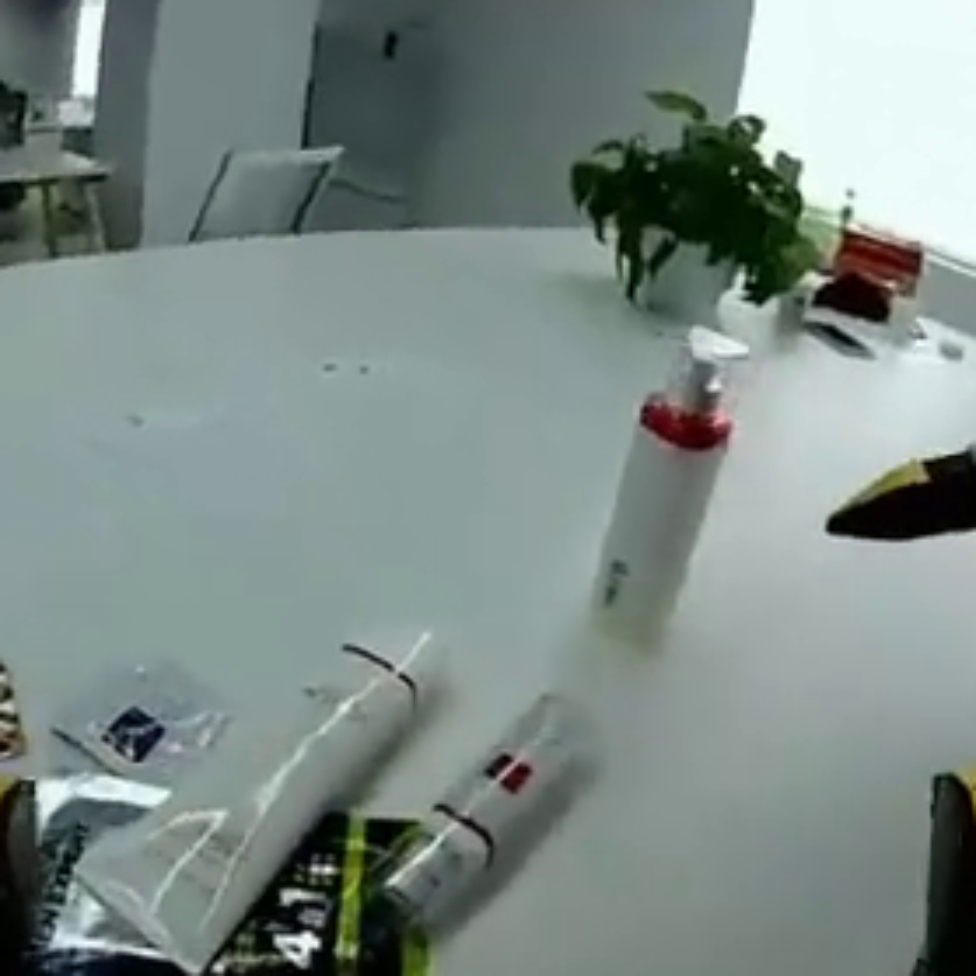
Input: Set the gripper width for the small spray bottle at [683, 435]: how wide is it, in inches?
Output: 2
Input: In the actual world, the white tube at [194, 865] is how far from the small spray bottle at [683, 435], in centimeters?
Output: 28
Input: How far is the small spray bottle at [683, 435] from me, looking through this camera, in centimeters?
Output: 35
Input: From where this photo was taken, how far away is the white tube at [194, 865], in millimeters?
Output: 218
